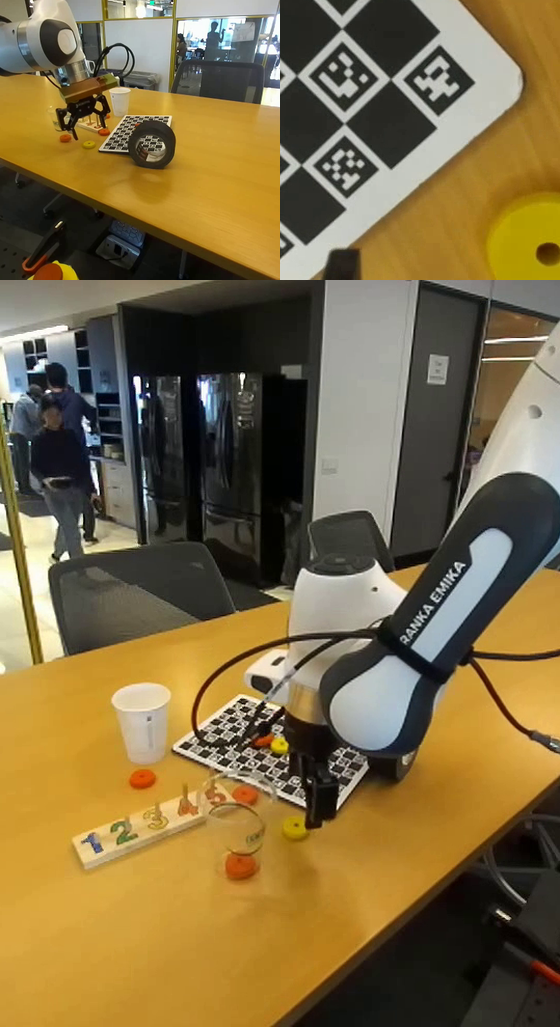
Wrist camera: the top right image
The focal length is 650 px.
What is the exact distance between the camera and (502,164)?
0.657 feet

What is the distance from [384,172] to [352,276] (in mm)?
64

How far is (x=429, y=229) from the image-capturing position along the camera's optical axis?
21.0 centimetres

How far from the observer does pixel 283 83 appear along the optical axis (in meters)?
0.19

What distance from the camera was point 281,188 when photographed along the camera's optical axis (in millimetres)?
204

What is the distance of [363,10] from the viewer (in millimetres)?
185

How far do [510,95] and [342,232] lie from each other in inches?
2.73

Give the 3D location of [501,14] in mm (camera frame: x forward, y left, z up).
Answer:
(189, -23, 36)

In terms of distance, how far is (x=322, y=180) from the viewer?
0.662 ft

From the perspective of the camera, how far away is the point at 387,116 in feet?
0.63

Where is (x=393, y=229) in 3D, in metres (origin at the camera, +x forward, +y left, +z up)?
(0.212, 0.009, -0.029)

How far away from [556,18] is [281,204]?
10.2 cm

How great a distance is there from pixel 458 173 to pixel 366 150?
30 millimetres

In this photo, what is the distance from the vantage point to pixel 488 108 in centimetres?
18.9

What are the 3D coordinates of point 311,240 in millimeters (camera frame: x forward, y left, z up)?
(209, 35, -33)

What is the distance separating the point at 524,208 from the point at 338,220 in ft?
0.19

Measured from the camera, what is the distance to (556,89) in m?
0.19

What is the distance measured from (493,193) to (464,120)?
0.03 m
